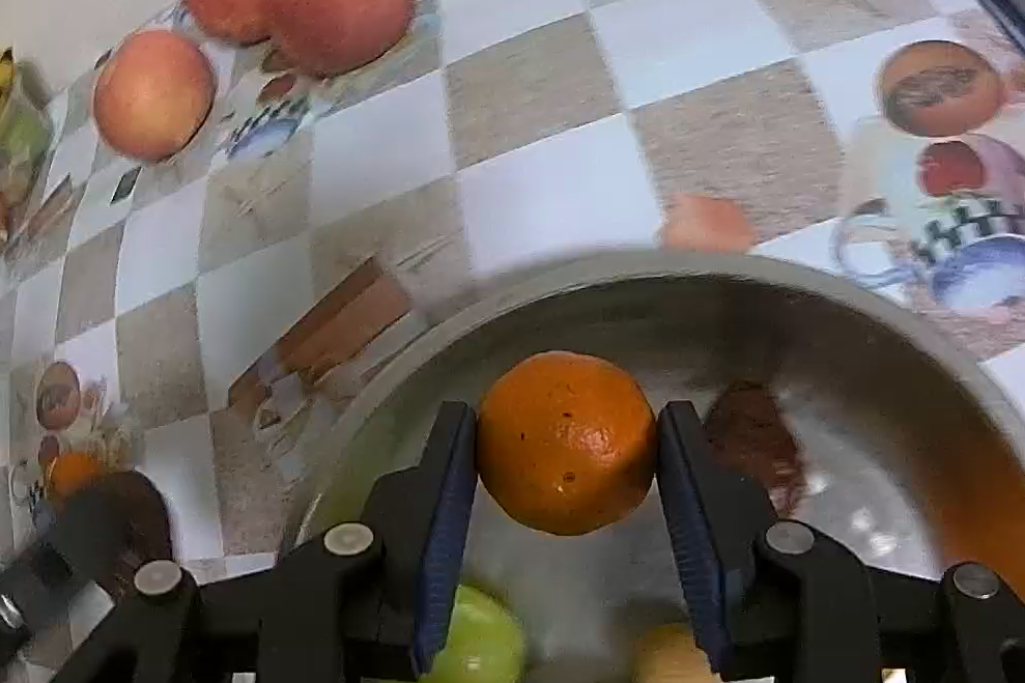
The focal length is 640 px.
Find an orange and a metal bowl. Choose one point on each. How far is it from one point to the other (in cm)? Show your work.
Orange: pixel (566, 443), depth ≈ 10.7 cm
Metal bowl: pixel (926, 444), depth ≈ 15.1 cm
Difference across the image ≈ 10.3 cm
Depth difference = 15.1 - 10.7 = 4.4 cm
Distance = √(difference across the image² + depth difference²) = √(10.3² + 4.4²) = 11.2 cm
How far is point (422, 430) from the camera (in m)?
0.19
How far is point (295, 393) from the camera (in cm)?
22.2
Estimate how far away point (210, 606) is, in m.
0.07
